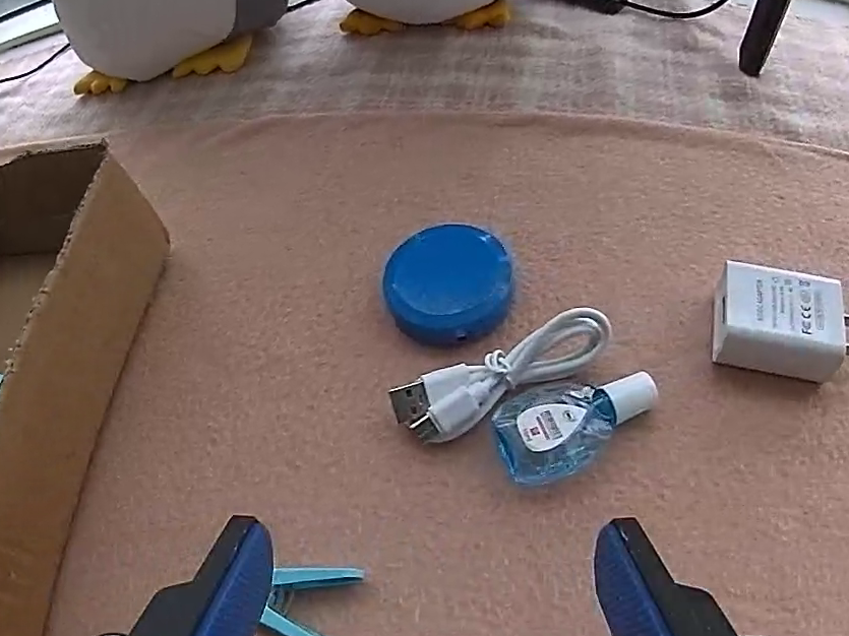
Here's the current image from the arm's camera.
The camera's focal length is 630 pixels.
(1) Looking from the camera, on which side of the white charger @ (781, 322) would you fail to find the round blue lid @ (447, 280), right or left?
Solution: right
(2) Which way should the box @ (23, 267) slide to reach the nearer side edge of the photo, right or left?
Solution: left
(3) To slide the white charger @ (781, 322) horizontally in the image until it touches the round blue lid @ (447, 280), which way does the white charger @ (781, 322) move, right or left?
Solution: left
